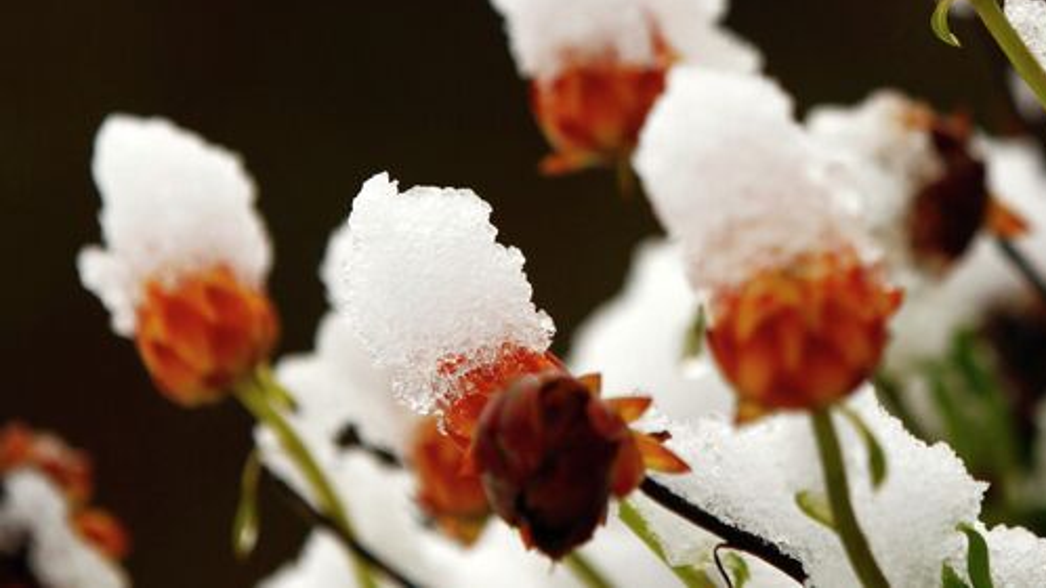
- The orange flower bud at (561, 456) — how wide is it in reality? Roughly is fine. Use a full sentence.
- The width across the orange flower bud at (561, 456) works out to 21 millimetres.
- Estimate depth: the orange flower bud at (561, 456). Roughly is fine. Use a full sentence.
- The camera depth at the orange flower bud at (561, 456) is 298 millimetres.
